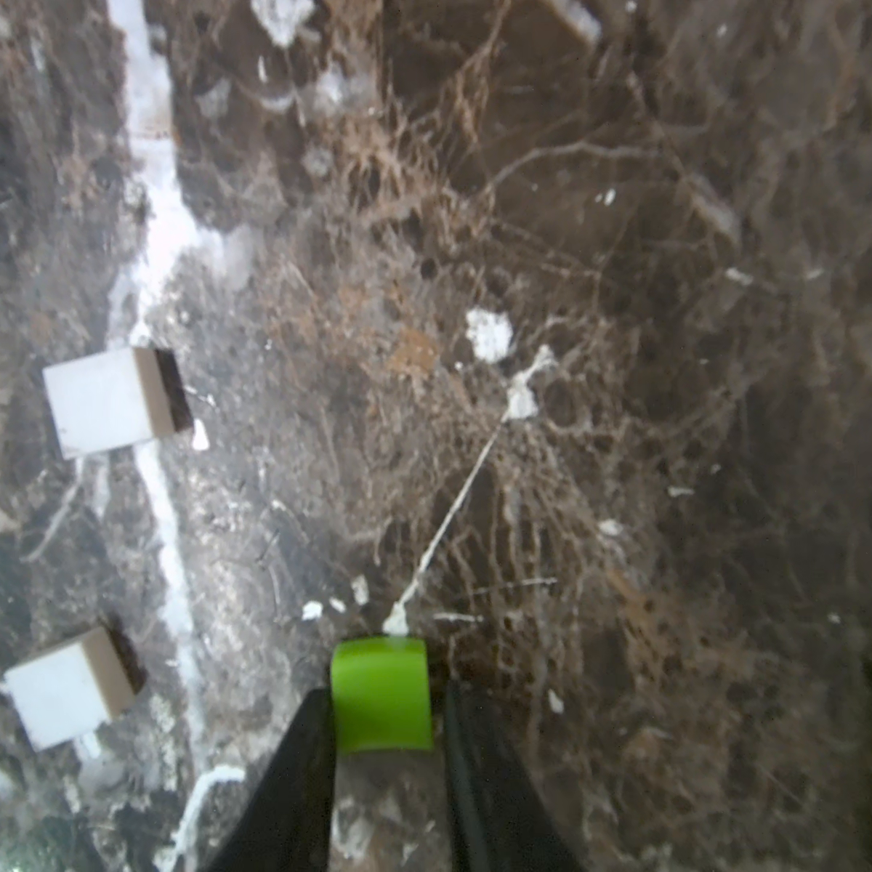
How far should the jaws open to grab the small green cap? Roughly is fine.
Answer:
2 centimetres.
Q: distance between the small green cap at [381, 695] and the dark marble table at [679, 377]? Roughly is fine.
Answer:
8 centimetres.
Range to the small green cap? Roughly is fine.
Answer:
9 centimetres.
